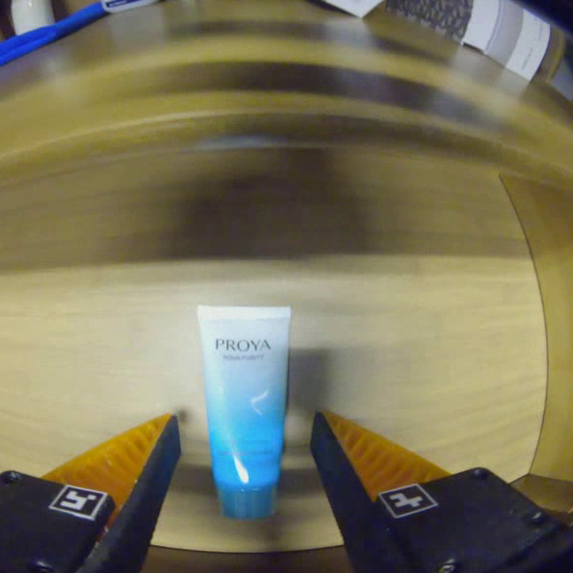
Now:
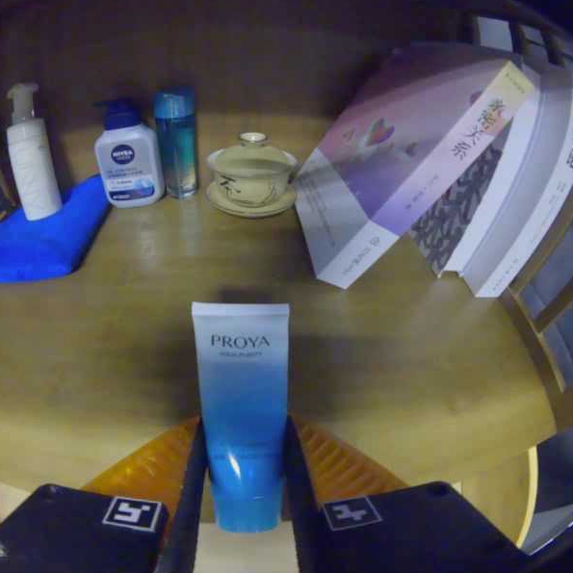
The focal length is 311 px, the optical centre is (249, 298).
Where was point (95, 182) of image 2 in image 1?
[92, 6]
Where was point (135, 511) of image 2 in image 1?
on the gripper
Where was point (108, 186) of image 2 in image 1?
out of view
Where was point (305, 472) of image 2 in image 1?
on the gripper
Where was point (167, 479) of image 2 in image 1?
on the gripper
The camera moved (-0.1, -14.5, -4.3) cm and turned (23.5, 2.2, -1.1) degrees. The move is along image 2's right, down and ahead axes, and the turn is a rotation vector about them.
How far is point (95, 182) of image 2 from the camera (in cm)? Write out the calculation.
In image 1: (92, 6)
Lens distortion: too large to triangulate
Depth by eye ≈ 29.1 cm
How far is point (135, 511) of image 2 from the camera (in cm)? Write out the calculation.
In image 1: it moves with the camera, so can't triangulate
Depth by eye ≈ 5.7 cm
